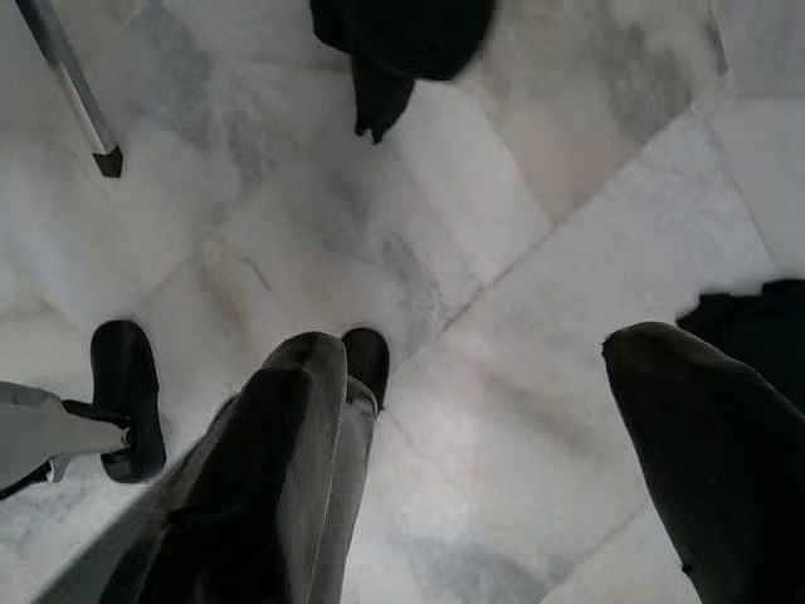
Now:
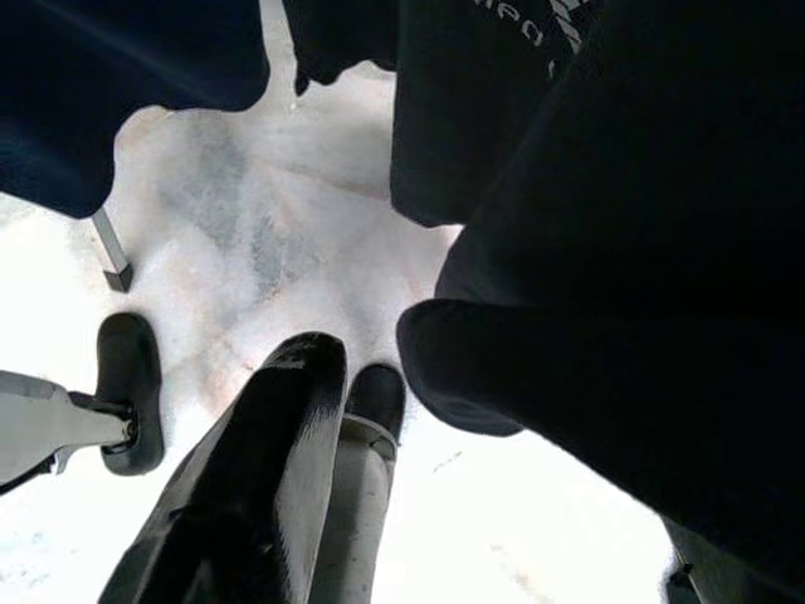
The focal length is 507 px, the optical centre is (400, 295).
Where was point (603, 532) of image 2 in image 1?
hidden
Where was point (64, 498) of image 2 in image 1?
hidden
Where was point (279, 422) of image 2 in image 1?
on the gripper
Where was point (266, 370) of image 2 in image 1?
on the gripper
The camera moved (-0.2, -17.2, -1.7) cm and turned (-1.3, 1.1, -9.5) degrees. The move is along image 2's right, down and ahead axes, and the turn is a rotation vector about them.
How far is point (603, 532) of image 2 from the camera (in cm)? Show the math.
Same point in image 1: hidden, so can't triangulate
Depth ≈ 61.8 cm
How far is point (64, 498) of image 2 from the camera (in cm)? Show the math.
Same point in image 1: hidden, so can't triangulate
Depth ≈ 61.2 cm
